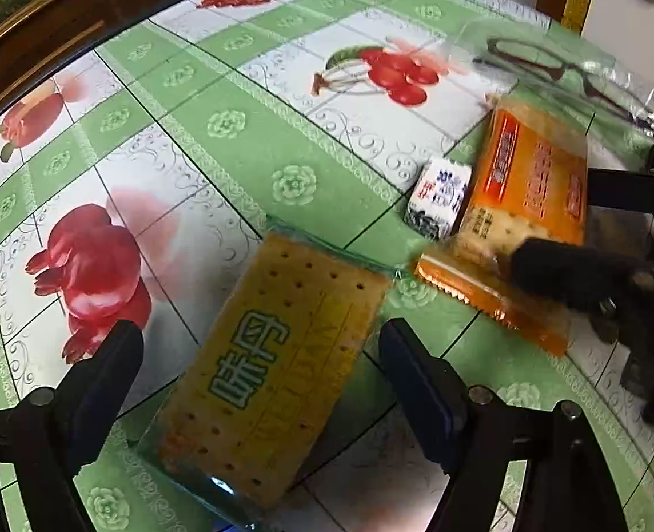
less depth (pixel (236, 459) vs pixel (327, 299)) = Pixel (236, 459)
estimated 3D distance, pixel (236, 459) to pixel (87, 496) = 7.5 cm
distance from pixel (4, 250) to pixel (327, 299) = 18.8 cm
depth of pixel (117, 61) = 21.2 cm
pixel (4, 250) observed depth = 14.1 cm
depth of pixel (139, 320) = 12.9 cm
pixel (505, 157) distance from lens = 13.6 cm
